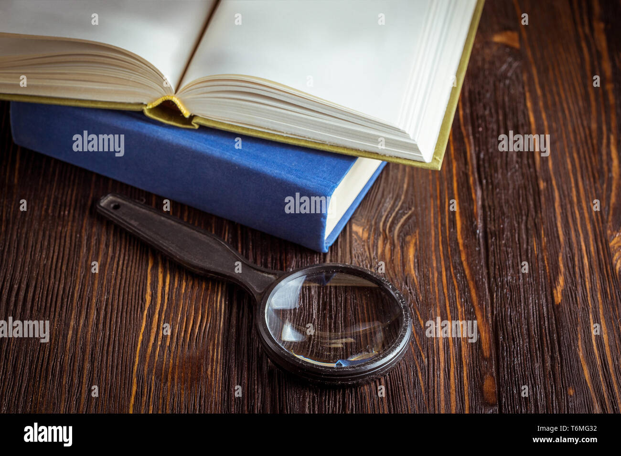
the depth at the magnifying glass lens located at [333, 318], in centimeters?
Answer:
50.5 cm
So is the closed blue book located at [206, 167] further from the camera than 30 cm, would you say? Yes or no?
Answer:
Yes
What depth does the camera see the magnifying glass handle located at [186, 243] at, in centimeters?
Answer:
54.6 cm
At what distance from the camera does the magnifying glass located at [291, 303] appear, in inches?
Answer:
20.1 in
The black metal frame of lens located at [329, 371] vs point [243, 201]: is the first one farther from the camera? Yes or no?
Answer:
No
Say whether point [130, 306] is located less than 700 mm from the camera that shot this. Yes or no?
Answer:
Yes
